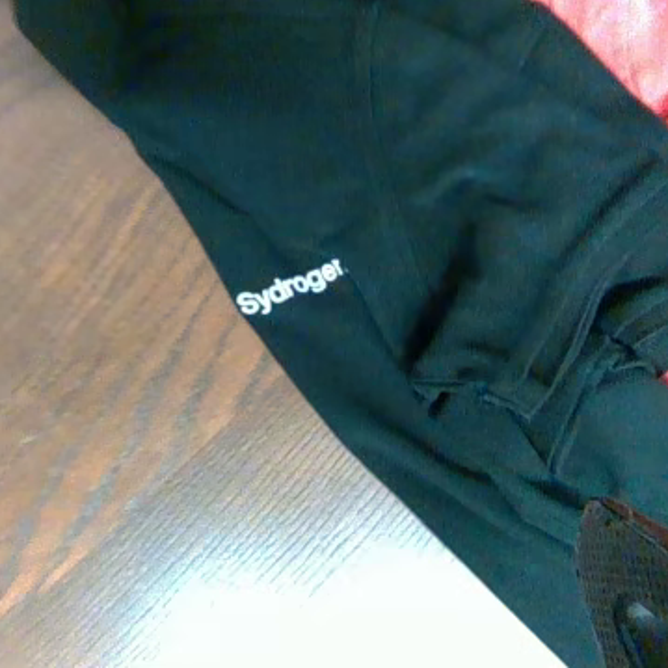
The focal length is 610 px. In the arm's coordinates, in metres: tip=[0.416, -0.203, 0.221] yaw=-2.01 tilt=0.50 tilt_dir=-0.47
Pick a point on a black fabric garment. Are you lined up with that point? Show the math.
Black fabric garment: at (447, 203)
Spot straight below the gripper: (268, 427)
Offset right in the picture ≈ 0.091 m
Offset up in the picture ≈ 0.115 m
Picture right, in the arm's axes = (cos(yaw), sin(yaw)) = (cos(-2.01), sin(-2.01)) = (-0.425, -0.905)
Picture up, in the arm's axes = (-sin(yaw), cos(yaw)) = (0.905, -0.425)
Move = offset right × picture right + offset up × picture up = 0.091 × (-0.425, -0.905) + 0.115 × (0.905, -0.425) = (0.065, -0.131) m
New position = tip + move = (0.416, -0.203) + (0.065, -0.131) = (0.481, -0.334) m
Distance to move = √(0.065² + (-0.131)²) = 0.146 m
Lined up (within 0.02 m)? 0.146 ≥ 0.02, so no
